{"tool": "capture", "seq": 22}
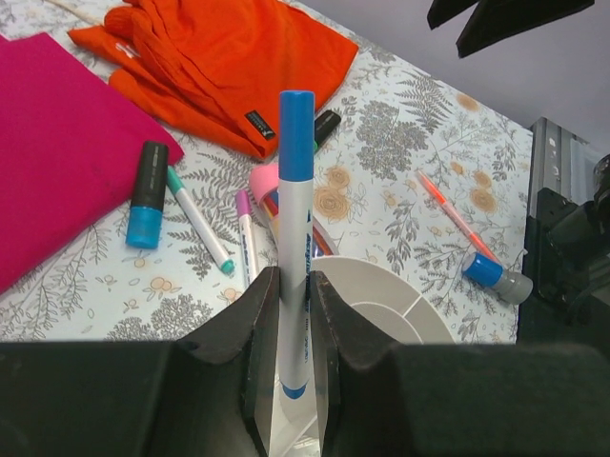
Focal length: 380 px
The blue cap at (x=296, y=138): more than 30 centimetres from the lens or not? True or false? False.
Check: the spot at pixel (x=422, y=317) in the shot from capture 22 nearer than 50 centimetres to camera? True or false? True.
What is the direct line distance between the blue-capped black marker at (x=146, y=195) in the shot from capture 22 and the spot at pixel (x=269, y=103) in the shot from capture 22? approx 17.6 centimetres
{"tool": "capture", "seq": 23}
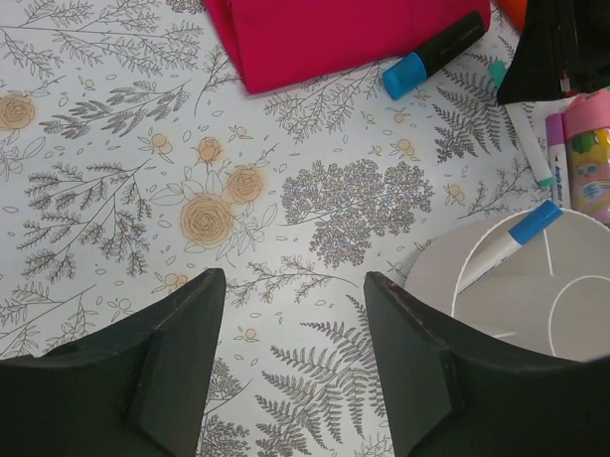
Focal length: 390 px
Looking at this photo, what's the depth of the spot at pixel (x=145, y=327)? I'd say 8.8 centimetres.
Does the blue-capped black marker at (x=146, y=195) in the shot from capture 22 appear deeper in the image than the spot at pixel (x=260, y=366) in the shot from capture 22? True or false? True.
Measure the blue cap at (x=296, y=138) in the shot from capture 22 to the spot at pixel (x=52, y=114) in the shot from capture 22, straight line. Around 32.2 centimetres, point to point.
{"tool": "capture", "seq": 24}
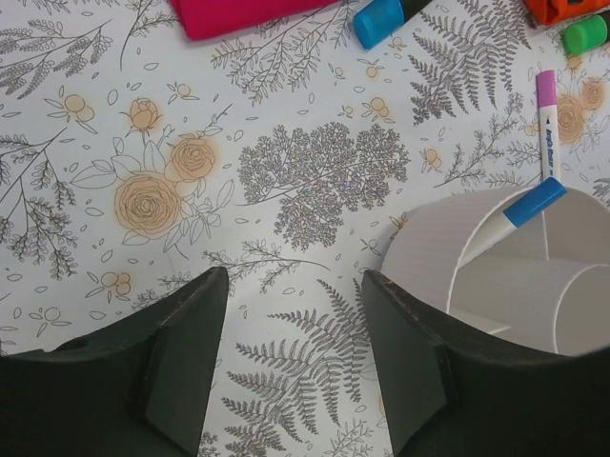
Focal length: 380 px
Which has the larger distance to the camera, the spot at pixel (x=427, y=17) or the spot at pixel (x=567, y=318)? I think the spot at pixel (x=427, y=17).
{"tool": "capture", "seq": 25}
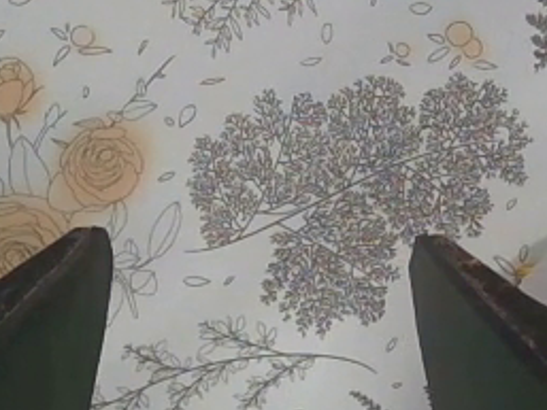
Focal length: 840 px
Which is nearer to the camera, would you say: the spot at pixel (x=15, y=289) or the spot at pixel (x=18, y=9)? The spot at pixel (x=15, y=289) is closer.
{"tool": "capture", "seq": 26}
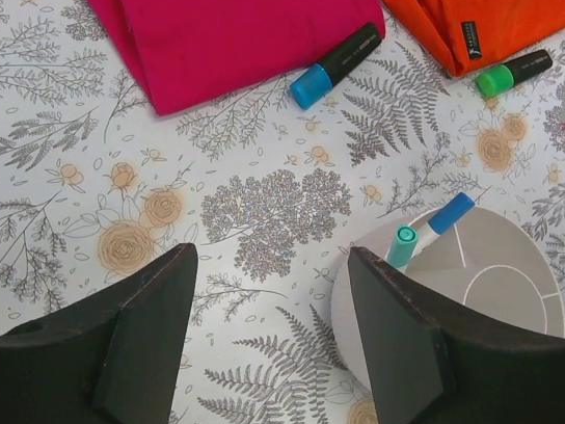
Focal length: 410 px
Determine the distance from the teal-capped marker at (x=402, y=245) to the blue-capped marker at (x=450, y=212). Roughly 6.9 centimetres.
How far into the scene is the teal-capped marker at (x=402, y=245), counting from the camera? 21.6 centimetres.
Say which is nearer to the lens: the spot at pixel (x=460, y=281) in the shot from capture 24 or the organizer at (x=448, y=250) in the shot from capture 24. The nearer one is the organizer at (x=448, y=250) in the shot from capture 24.
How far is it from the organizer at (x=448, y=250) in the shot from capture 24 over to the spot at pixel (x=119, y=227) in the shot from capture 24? Close to 19.3 centimetres.
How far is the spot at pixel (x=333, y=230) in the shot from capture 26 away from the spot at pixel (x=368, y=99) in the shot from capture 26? About 13.2 centimetres apart.
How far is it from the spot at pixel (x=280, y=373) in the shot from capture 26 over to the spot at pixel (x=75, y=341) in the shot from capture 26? approx 27.7 centimetres
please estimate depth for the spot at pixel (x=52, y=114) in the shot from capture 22 Approximately 34.2 centimetres.
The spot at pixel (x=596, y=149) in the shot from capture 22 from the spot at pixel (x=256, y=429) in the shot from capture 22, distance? My estimate is 80.7 centimetres.
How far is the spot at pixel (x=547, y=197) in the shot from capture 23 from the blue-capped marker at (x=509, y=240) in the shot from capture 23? About 15.4 centimetres.
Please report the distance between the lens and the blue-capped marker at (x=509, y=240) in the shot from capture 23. About 24.7 centimetres from the camera.
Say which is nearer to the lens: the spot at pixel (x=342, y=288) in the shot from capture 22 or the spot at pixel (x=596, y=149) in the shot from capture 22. The spot at pixel (x=342, y=288) in the shot from capture 22 is closer to the camera.
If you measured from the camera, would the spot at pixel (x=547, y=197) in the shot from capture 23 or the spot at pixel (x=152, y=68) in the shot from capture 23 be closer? The spot at pixel (x=152, y=68) in the shot from capture 23, it seems.
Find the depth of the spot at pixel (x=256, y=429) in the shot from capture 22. It's roughly 6.9 centimetres from the lens.
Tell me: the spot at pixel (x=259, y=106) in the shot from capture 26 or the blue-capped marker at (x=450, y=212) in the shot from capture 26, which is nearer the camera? The blue-capped marker at (x=450, y=212) in the shot from capture 26 is nearer the lens.
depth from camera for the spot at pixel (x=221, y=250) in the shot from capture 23 The spot at pixel (x=221, y=250) in the shot from capture 23 sits about 29.7 centimetres away.
